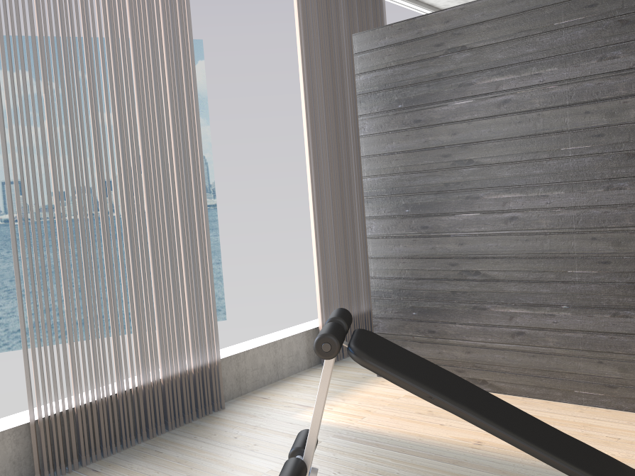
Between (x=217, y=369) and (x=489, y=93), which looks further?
(x=217, y=369)

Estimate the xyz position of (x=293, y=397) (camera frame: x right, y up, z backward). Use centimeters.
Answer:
(-14, -94, -370)

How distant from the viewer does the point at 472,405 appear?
193cm

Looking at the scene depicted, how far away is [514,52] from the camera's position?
10.6ft

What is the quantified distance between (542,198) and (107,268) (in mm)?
2205

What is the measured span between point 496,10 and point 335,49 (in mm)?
1479

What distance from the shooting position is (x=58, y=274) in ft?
9.32

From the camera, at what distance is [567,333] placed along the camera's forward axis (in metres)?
3.22

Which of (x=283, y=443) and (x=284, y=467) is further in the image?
(x=283, y=443)

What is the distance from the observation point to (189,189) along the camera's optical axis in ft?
11.4

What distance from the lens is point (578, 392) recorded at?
3.21 meters

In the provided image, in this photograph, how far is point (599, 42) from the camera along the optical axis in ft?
9.79

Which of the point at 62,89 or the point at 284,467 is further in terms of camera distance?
the point at 62,89

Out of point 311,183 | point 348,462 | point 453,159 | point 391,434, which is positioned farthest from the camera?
point 311,183

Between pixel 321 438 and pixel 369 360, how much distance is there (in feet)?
4.18

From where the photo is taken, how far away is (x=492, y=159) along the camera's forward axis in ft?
11.1

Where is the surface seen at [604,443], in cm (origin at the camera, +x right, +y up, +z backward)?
(125, -89, -273)

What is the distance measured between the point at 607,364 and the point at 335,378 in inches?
64.3

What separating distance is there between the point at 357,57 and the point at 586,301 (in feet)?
6.34

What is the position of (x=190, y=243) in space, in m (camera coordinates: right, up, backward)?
(-0.70, -0.03, -3.47)

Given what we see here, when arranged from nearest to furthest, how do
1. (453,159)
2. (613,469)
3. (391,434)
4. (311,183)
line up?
(613,469)
(391,434)
(453,159)
(311,183)

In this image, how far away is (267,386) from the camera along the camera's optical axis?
3970 mm

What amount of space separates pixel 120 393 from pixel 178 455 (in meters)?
0.42
